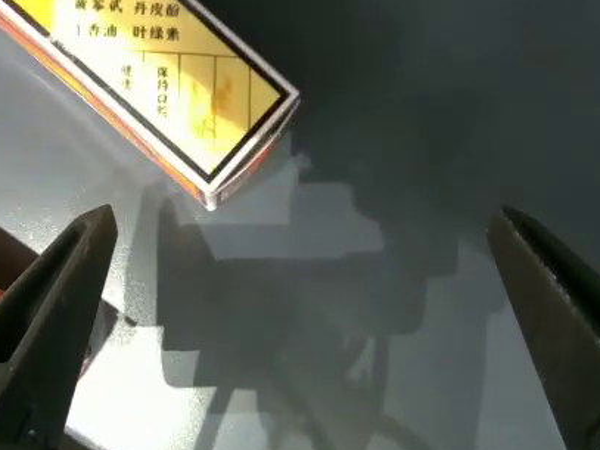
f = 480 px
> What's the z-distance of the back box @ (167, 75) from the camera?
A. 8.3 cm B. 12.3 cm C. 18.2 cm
B
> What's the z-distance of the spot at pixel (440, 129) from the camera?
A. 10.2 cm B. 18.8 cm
B
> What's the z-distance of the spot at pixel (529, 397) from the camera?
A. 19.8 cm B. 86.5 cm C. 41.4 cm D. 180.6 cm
A
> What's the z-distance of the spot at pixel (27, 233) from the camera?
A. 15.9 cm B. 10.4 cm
A
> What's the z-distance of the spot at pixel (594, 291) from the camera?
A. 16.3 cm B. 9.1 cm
B
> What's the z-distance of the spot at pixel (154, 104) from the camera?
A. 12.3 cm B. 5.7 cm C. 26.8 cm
A
